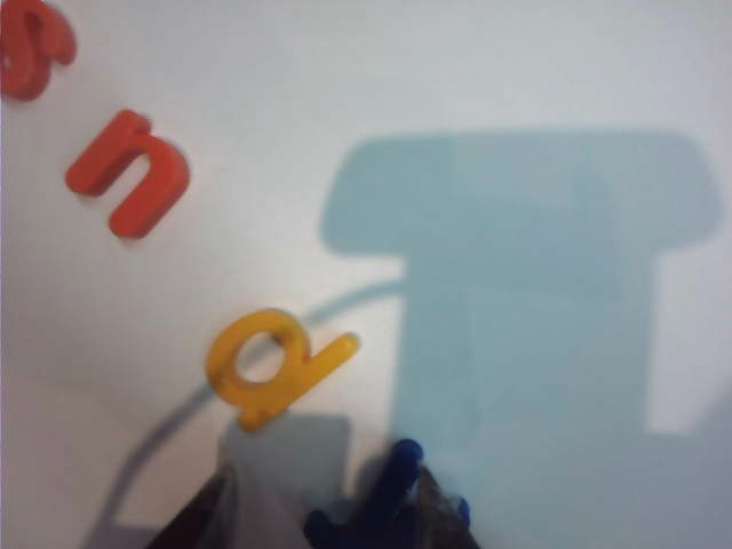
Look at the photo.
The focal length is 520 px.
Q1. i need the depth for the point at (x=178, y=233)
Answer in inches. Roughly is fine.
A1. The point at (x=178, y=233) sits about 5 in away.

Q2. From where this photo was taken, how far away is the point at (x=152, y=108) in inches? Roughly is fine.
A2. Looks like 5 in.

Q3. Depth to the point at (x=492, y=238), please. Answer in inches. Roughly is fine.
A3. 4 in.

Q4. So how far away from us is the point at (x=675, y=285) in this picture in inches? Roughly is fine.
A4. Its depth is about 4 in.

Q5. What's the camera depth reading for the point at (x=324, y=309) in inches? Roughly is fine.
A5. Roughly 5 in from the viewpoint.

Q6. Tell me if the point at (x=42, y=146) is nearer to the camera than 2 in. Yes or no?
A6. no

